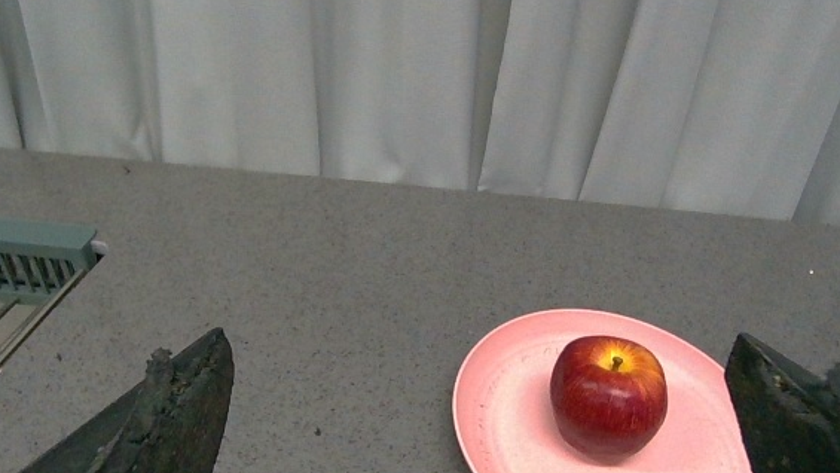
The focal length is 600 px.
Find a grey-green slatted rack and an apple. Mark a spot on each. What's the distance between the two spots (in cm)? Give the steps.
Grey-green slatted rack: pixel (9, 269), depth ~ 60.6 cm
Apple: pixel (607, 381), depth ~ 38.2 cm
Difference across the image ~ 54.7 cm
Depth difference = 60.6 - 38.2 = 22.4 cm
Straight-line distance = sqrt(difference across the image**2 + depth difference**2) = sqrt(54.7**2 + 22.4**2) = 59.1 cm
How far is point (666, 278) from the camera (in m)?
0.612
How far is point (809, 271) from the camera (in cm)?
64.4
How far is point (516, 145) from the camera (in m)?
0.705
